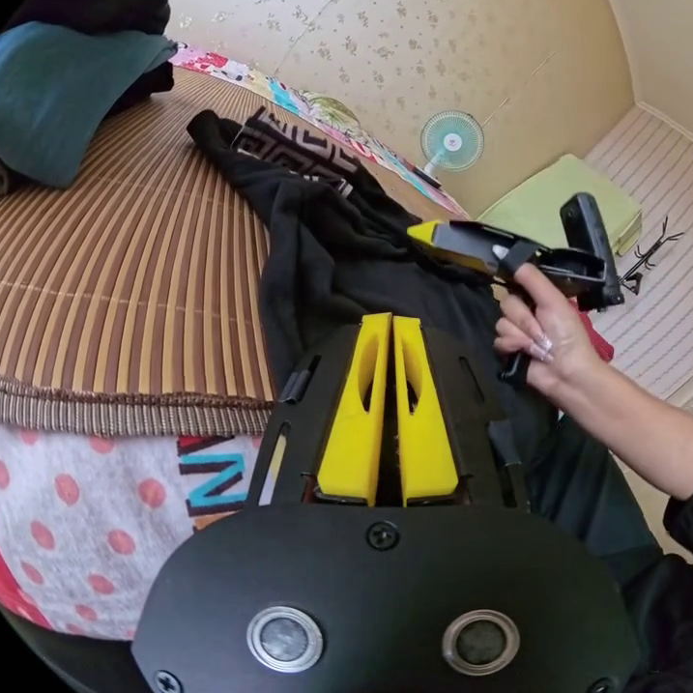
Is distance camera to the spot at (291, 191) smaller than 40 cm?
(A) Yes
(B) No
(A) Yes
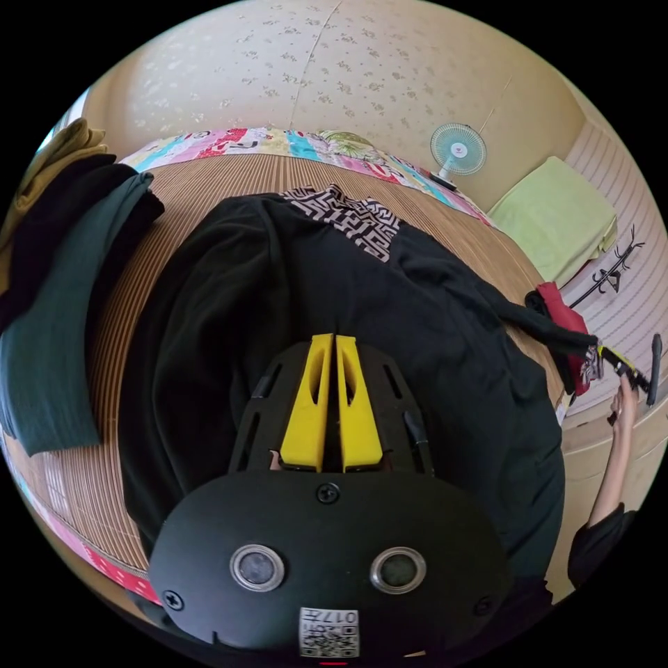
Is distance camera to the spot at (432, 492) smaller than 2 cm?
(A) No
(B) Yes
(A) No
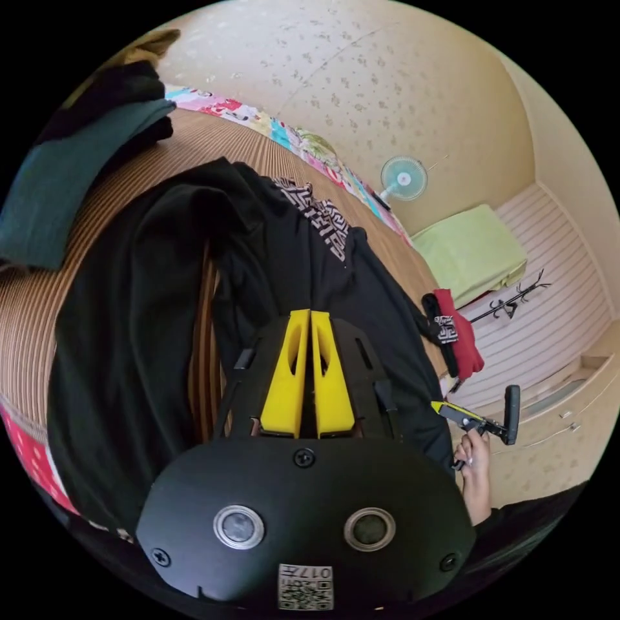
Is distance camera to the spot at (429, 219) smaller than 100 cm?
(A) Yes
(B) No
(B) No
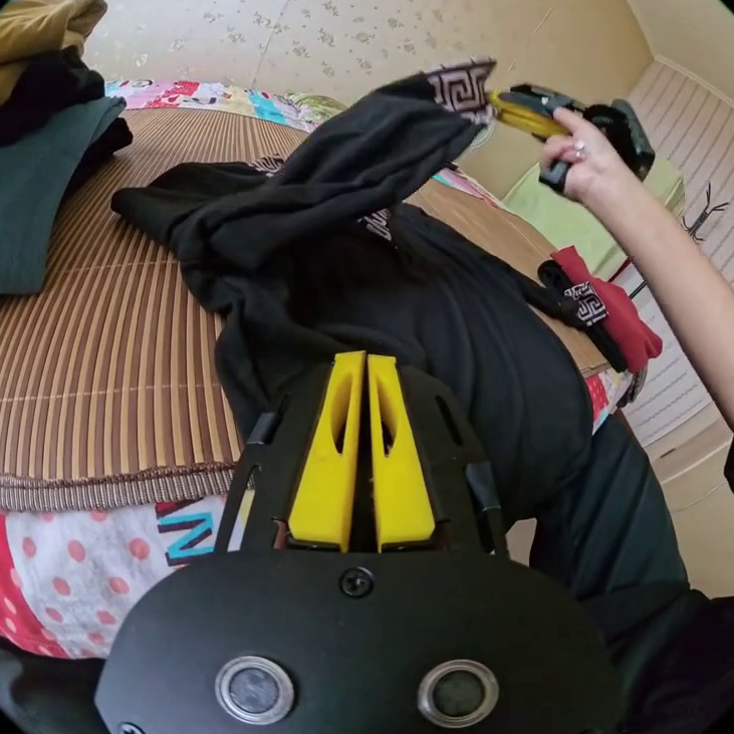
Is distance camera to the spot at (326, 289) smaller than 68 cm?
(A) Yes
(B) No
(A) Yes
